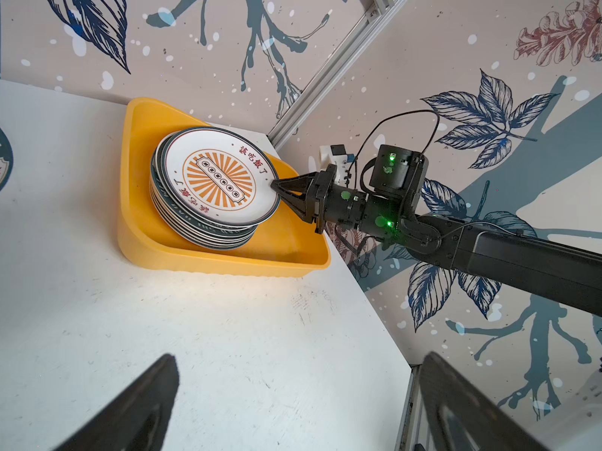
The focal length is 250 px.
Question: From where this photo was taken, how far away is the point at 445,339? Tell me briefly.
Answer: About 0.636 metres.

Question: For my depth test, please say which of the point at 144,314 and the point at 533,75 is the farther object. Tell me briefly.
Answer: Farther: the point at 533,75

Question: Which sits closer to the camera, the point at 569,176 or the point at 585,413, in this frame? Tell me briefly.
Answer: The point at 585,413 is closer.

Question: Is the point at 217,38 less than 0.3 metres from the camera? Reply YES or NO.
Answer: NO

Question: Looking at this photo, what's the depth of the point at 235,302? Tell me briefly.
Answer: It's about 0.375 metres away.

